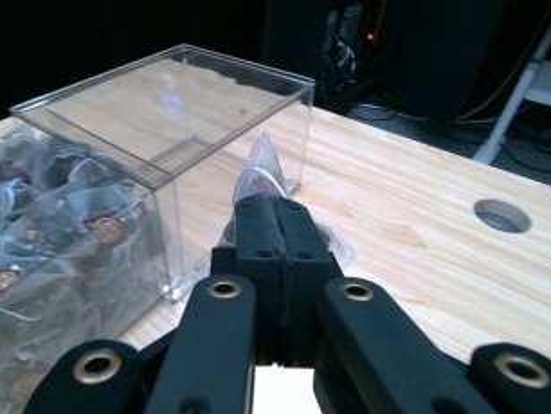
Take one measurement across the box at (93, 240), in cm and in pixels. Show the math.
Physical size ~ 16.4 cm
Endpoints: (6, 127), (147, 309)
Apparent size = sqrt((147 - 6)**2 + (309 - 127)**2) = 230 px
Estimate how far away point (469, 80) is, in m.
1.373
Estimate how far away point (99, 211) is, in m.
0.227
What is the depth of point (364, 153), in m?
0.451
